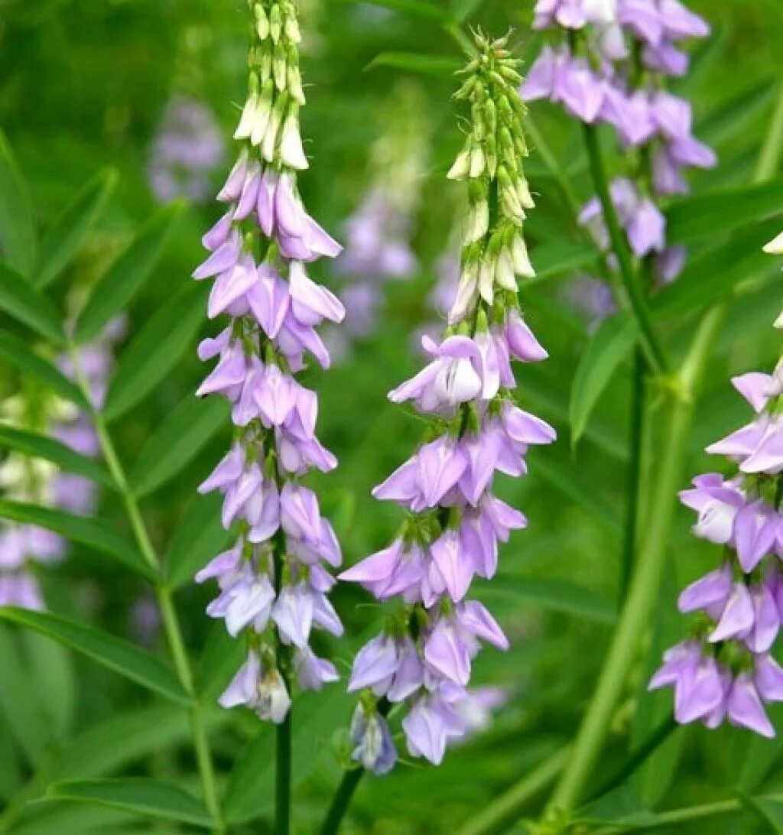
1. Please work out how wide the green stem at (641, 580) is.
0.6 centimetres
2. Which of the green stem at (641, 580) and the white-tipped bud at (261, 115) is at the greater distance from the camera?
The green stem
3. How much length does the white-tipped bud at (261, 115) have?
1.0 centimetres
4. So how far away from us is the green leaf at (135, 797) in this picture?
47.7 centimetres
